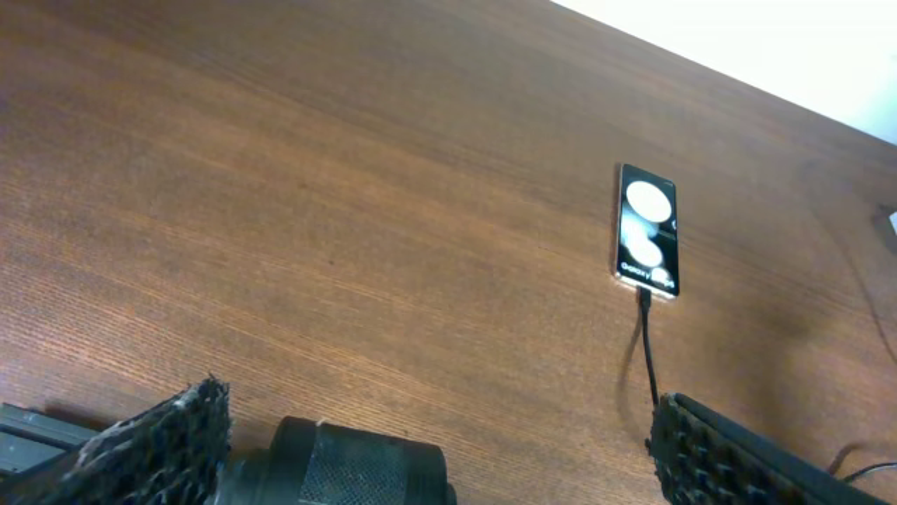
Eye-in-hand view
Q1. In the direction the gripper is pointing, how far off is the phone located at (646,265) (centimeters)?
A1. 34.3 centimeters

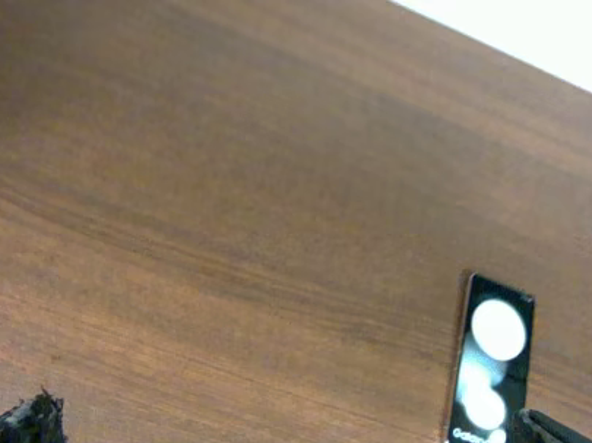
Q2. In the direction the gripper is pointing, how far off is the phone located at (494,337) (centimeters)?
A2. 29.2 centimeters

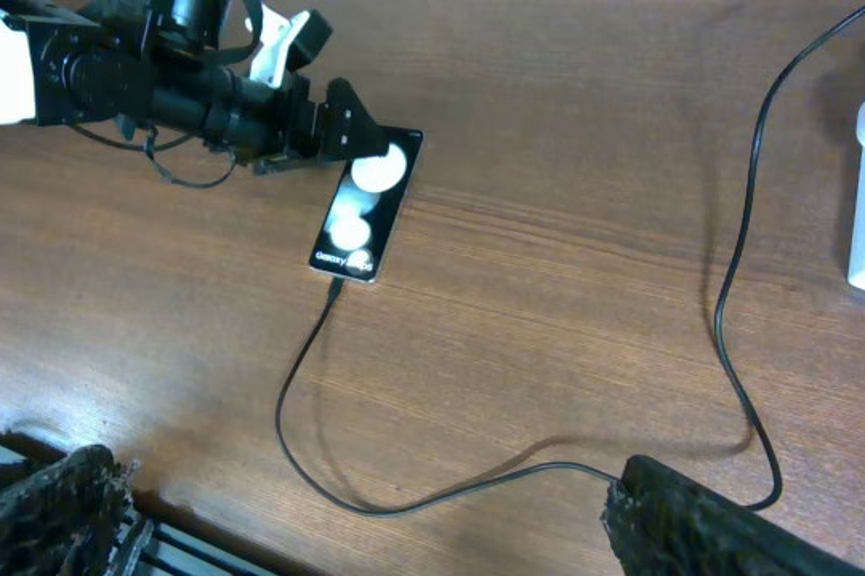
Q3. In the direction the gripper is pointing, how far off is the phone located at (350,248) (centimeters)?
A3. 39.6 centimeters

